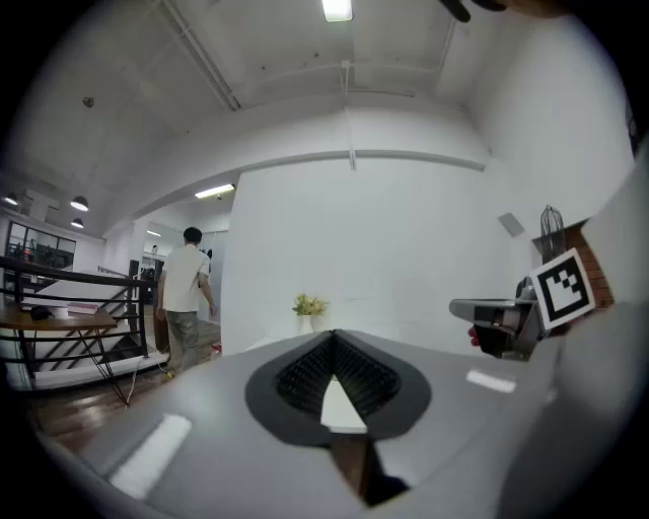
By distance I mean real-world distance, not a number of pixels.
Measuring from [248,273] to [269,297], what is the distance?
0.235 meters

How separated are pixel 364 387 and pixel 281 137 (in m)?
1.654

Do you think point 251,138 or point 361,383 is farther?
point 251,138

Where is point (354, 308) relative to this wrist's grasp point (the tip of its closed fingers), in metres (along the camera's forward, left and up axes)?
(0.774, -0.161, -0.251)

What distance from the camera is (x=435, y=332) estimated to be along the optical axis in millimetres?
782

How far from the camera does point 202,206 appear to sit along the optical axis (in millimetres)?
3187

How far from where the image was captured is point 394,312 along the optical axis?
2.771 feet

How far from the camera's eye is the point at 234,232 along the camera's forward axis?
3.574 feet

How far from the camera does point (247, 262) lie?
103.0 centimetres

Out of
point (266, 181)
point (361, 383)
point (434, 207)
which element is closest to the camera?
point (361, 383)

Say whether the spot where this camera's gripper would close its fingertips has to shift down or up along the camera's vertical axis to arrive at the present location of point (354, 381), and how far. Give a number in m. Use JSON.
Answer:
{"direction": "down", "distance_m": 0.029}

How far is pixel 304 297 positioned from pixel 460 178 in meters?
1.480

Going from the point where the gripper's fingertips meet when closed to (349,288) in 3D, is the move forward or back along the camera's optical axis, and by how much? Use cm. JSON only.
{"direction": "forward", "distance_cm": 79.7}

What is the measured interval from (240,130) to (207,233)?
3.042m

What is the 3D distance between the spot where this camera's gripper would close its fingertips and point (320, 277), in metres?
0.835

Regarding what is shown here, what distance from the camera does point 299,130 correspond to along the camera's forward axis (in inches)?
44.92

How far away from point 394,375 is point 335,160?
1.301m

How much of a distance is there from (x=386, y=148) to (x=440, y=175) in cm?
47.0

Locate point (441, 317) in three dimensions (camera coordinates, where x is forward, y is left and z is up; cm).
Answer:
(79.2, -72.4, -37.6)

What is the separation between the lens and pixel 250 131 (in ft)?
4.089

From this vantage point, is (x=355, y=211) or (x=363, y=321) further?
(x=355, y=211)

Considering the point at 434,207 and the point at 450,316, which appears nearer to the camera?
the point at 450,316

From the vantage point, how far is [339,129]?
1.087 metres

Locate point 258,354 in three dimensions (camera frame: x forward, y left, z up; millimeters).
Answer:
(78, 41, -58)

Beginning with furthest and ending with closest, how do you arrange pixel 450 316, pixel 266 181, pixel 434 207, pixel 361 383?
pixel 266 181 > pixel 434 207 > pixel 450 316 > pixel 361 383

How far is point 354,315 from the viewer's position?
34.53 inches

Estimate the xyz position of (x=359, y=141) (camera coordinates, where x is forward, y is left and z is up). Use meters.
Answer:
(1.023, -0.263, 0.924)
